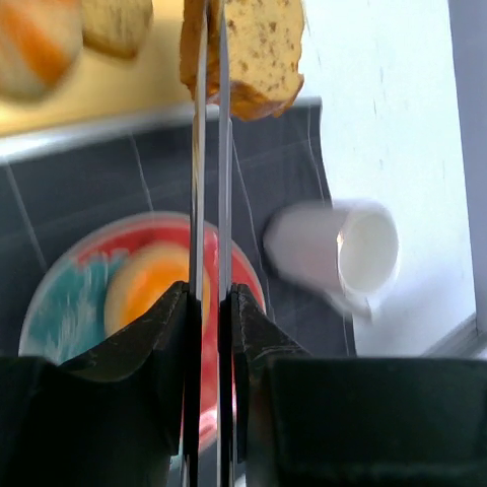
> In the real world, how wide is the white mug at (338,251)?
12.2 centimeters
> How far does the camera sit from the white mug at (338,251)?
31.1 centimeters
